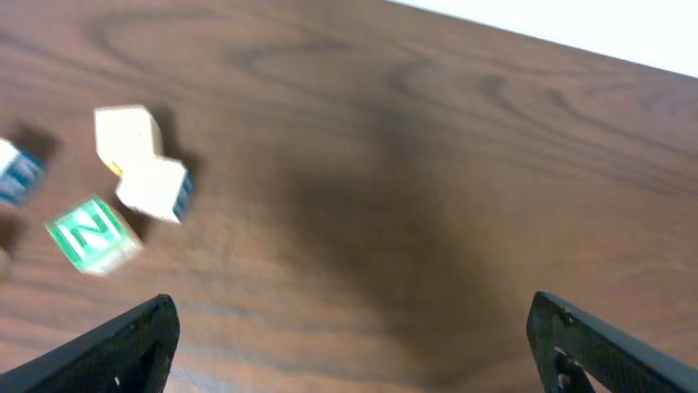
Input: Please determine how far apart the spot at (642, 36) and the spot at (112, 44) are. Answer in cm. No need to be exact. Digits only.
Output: 50
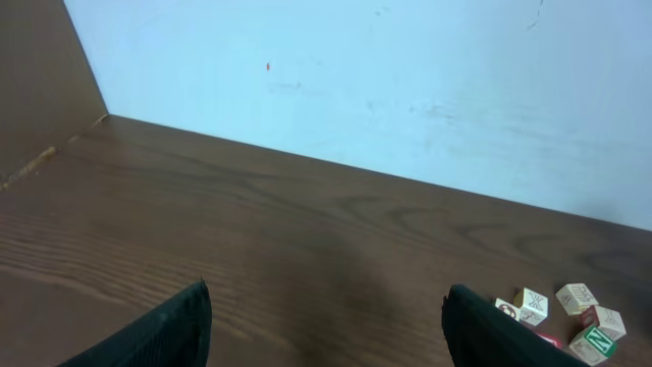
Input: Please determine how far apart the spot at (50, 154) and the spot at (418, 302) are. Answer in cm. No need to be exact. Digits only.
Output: 66
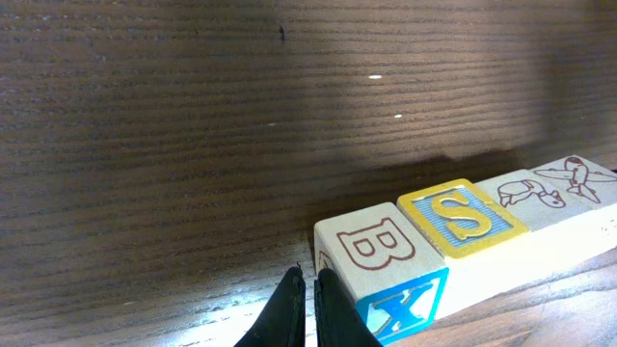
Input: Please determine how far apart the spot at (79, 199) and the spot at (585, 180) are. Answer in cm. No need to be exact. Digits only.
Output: 18
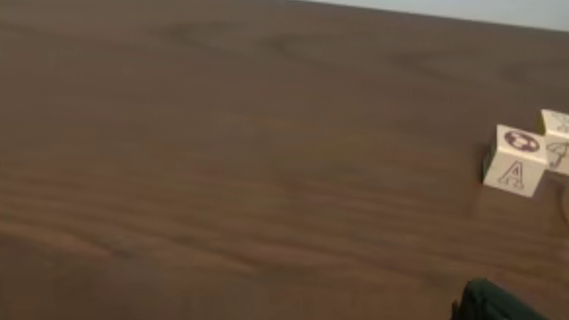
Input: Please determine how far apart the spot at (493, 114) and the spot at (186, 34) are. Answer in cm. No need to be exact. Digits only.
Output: 25
